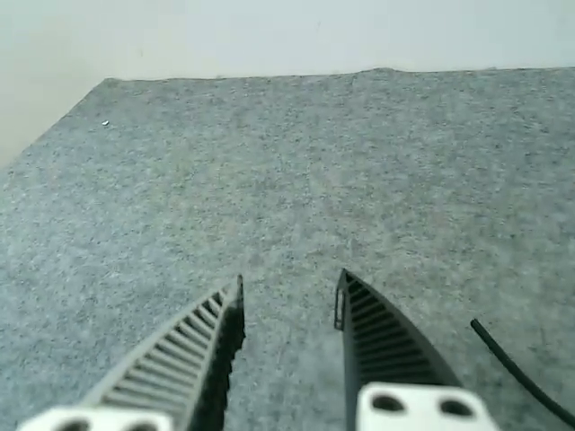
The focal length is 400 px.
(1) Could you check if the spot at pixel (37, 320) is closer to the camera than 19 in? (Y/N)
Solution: Y
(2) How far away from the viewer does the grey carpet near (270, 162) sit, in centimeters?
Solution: Somewhere near 35.4 cm.
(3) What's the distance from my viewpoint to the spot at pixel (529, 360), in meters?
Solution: That's 0.201 m.
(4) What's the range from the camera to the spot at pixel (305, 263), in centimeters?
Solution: I'd estimate 26.7 cm.
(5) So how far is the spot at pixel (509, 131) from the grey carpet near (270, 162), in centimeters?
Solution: 19.7 cm
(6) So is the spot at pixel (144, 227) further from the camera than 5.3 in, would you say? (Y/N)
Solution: Y
